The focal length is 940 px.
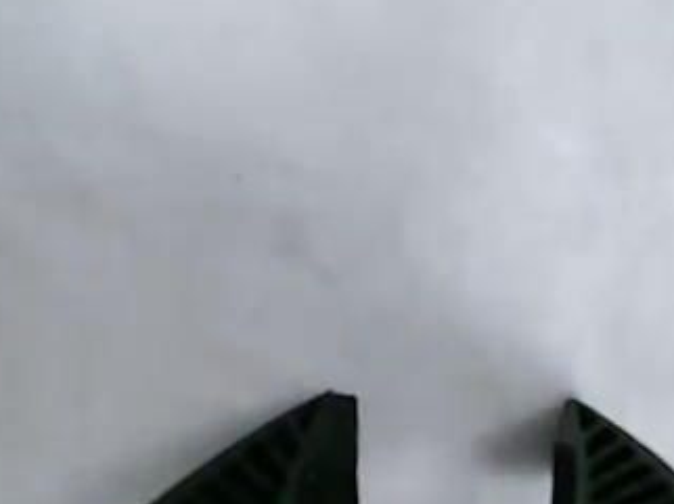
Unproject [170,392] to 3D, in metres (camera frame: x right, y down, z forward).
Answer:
(-0.022, 0.019, 0.128)

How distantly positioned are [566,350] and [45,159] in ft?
0.235

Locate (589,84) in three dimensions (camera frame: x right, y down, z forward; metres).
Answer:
(0.031, -0.021, 0.116)

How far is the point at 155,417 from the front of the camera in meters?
0.129

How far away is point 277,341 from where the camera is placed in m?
0.126

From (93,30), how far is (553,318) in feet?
0.225

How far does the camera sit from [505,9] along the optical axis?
0.379ft

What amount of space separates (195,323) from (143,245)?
0.040 ft

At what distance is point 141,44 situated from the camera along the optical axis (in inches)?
4.73

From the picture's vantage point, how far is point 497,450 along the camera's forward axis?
0.126 metres

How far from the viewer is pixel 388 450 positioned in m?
0.127

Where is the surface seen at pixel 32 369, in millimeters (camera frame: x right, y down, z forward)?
(-41, 16, 129)

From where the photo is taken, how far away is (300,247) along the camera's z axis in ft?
0.404

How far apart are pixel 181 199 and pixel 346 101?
2.5 centimetres

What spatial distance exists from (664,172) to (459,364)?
0.036 m

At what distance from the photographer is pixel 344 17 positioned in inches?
4.62

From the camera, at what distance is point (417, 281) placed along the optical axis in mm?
123

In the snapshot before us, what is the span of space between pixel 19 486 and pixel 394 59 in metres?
0.077
